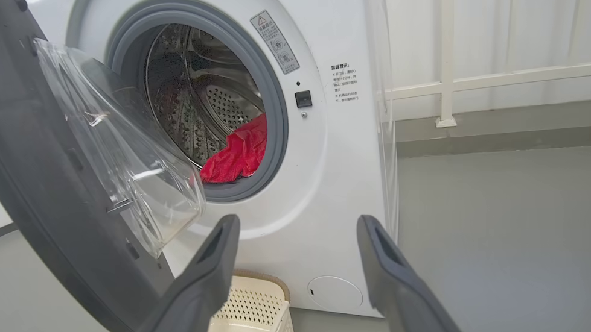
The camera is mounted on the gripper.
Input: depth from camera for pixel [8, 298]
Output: 34.6in.
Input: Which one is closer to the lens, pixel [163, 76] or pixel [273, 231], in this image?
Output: Pixel [273, 231].
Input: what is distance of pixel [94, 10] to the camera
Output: 16.6in.
